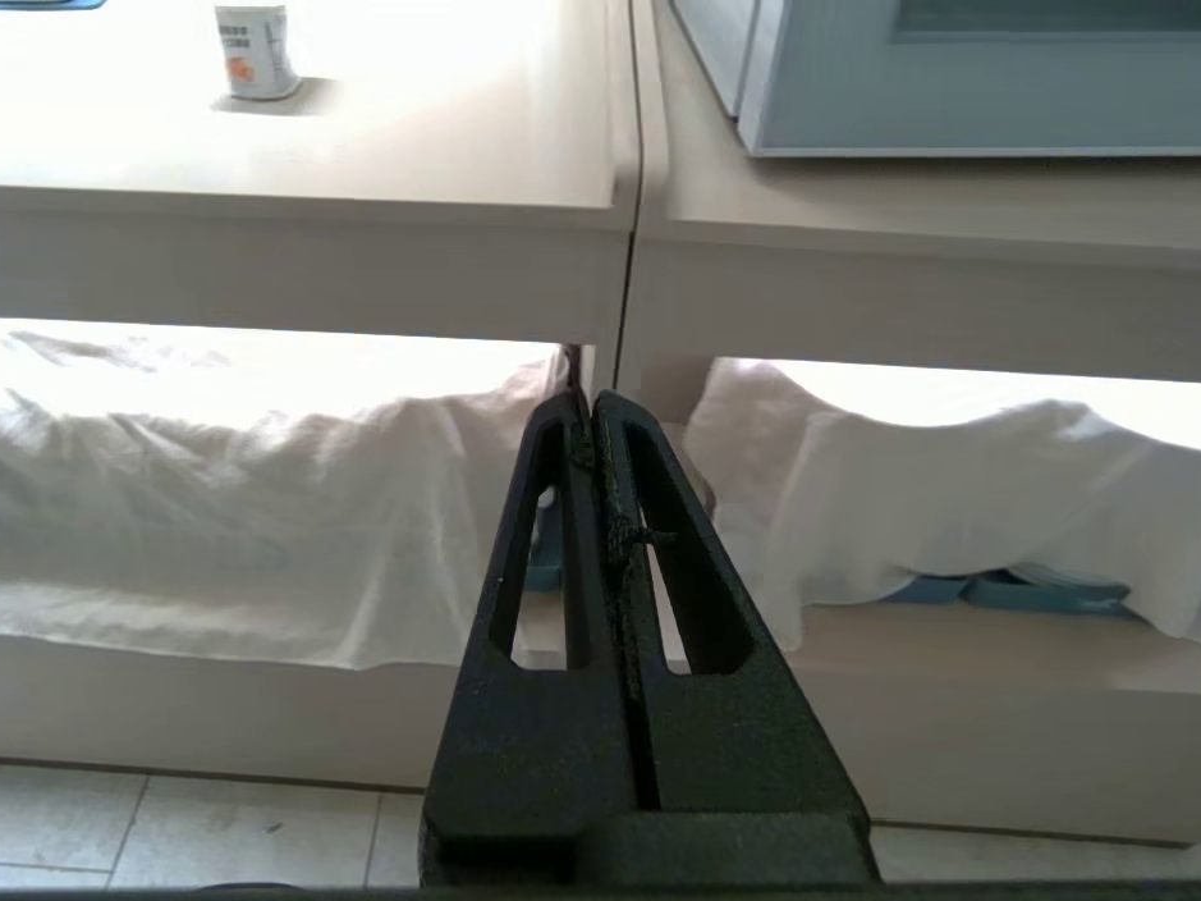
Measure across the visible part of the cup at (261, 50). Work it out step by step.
Real size ≈ 4.1 cm
Edge pixels: (225, 58), (285, 46)
Apparent size = √((285 - 225)² + (58 - 46)²) = 61 px
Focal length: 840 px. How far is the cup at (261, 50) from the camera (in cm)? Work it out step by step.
Depth = focal length · real size / apparent size = 840 · 4.1 / 61 = 56.5 cm
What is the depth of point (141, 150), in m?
0.515
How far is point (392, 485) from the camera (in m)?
0.798
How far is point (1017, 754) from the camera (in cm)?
93.7
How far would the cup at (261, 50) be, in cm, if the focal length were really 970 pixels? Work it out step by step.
Depth = focal length · real size / apparent size = 970 · 4.1 / 61 = 65.2 cm
